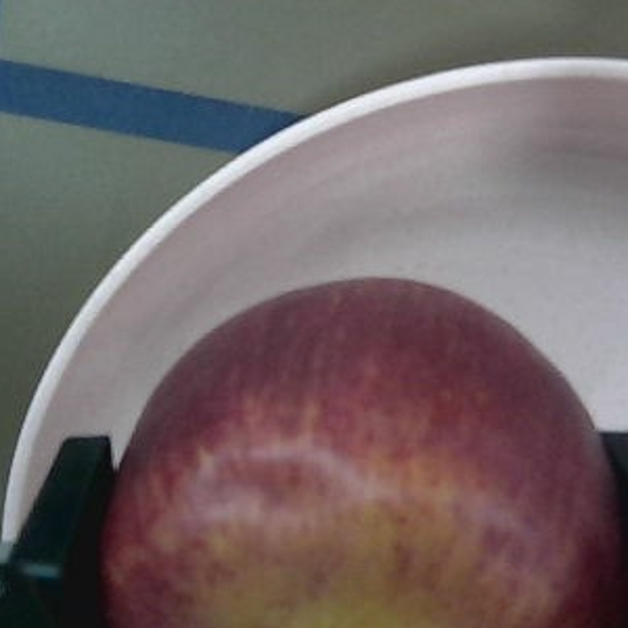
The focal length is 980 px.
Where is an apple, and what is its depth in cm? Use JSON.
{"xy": [363, 532], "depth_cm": 12.1}
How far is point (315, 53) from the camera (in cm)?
18.2
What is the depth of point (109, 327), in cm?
17.0
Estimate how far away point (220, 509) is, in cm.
12.3
